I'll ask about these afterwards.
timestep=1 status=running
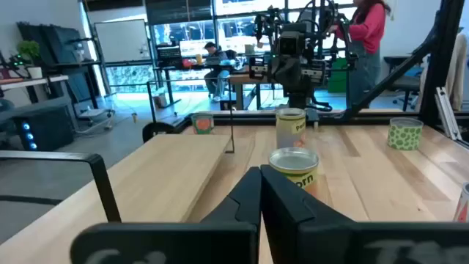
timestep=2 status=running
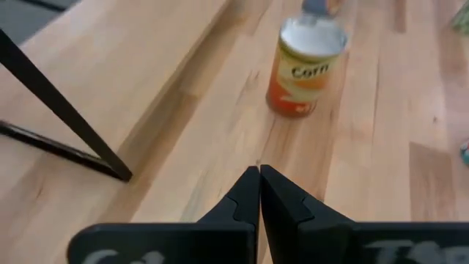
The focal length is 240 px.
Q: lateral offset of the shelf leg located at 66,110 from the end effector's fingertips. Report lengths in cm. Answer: left 12.1 cm
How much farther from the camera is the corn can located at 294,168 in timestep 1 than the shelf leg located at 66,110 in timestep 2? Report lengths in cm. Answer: 15.6 cm
